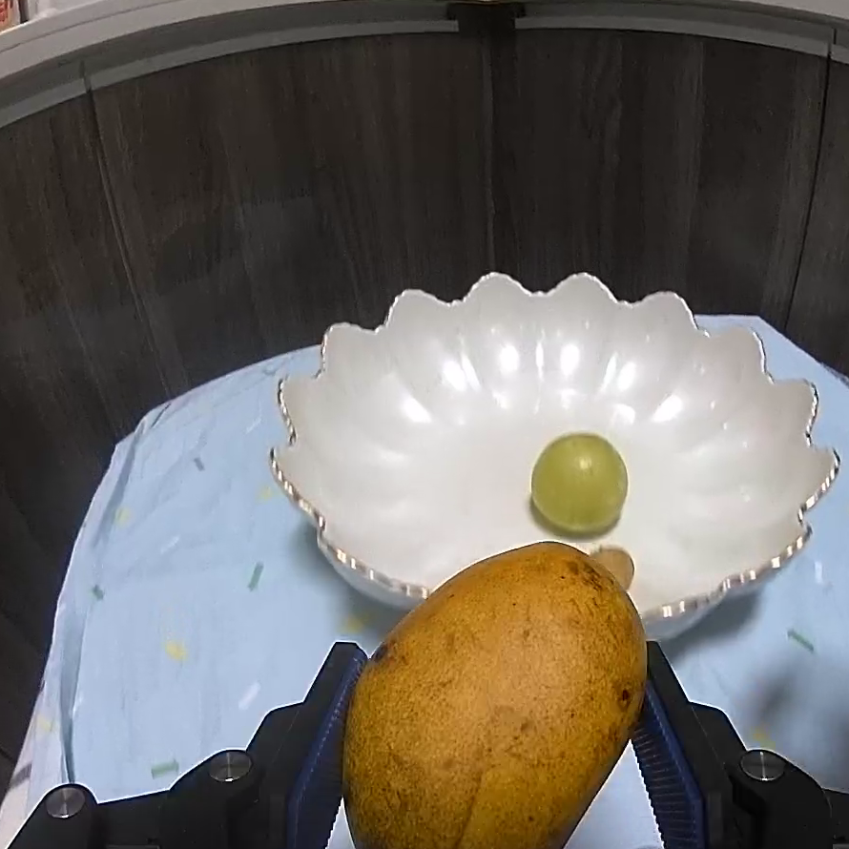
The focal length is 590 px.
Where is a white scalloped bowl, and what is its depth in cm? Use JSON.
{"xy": [418, 430], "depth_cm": 35.2}
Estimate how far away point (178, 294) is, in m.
0.43
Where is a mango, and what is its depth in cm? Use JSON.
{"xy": [492, 714], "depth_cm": 8.7}
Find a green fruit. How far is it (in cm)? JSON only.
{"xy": [577, 473], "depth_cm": 27.4}
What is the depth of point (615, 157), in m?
0.51
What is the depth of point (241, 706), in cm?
23.0
